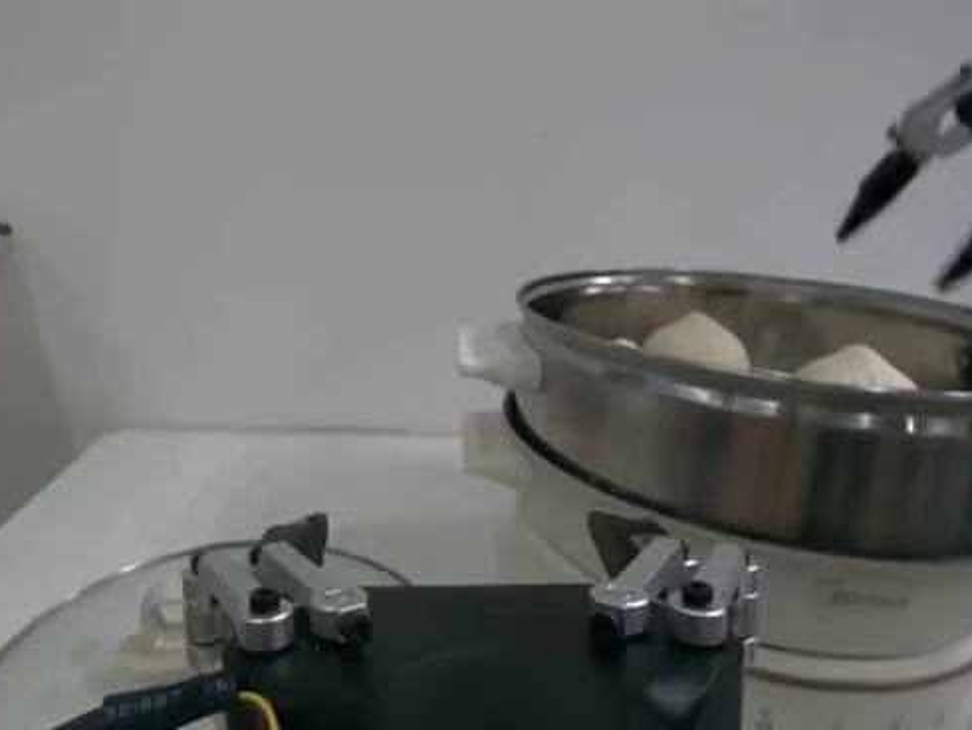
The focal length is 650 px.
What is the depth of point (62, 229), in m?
0.667
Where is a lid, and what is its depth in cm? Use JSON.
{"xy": [100, 647], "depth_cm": 40.7}
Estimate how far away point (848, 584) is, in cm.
27.8
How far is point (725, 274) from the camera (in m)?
0.498
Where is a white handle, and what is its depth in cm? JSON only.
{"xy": [496, 356], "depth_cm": 36.6}
